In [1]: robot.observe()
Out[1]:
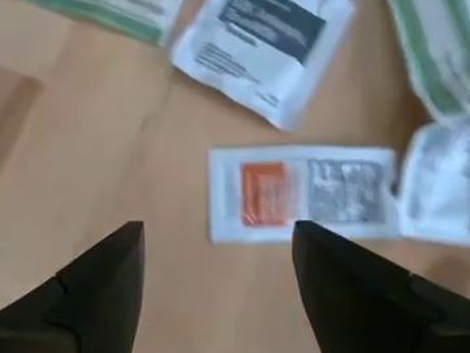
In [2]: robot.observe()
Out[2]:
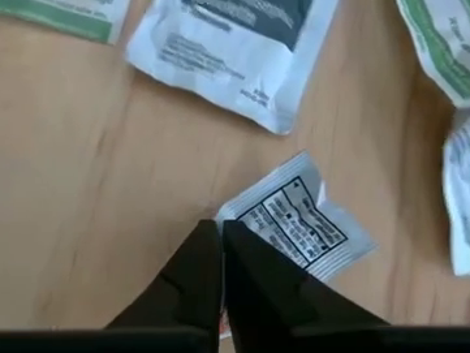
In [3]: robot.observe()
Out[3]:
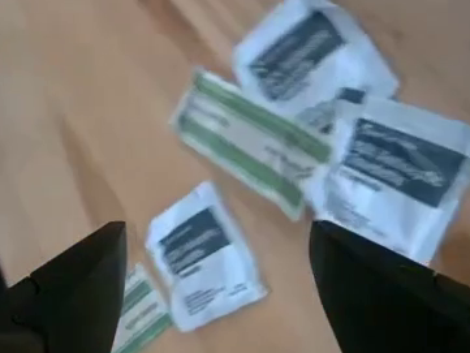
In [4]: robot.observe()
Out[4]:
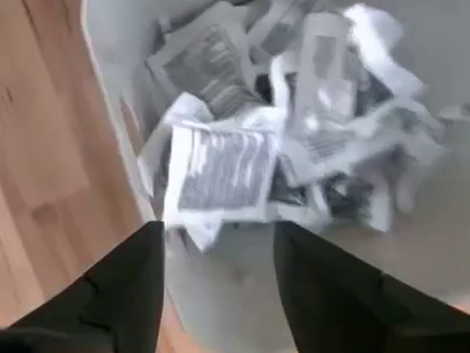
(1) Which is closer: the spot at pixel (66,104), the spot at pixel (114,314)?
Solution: spot at pixel (114,314)
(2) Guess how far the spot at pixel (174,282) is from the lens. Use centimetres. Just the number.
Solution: 13.7
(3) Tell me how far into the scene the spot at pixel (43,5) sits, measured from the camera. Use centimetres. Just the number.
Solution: 19.6
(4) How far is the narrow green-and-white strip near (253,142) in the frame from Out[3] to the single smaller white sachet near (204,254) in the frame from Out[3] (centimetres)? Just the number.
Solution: 5.7
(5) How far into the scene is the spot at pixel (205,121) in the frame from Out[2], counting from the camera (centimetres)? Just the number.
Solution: 13.0
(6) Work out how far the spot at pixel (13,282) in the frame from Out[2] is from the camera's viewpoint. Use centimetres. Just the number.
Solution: 11.1
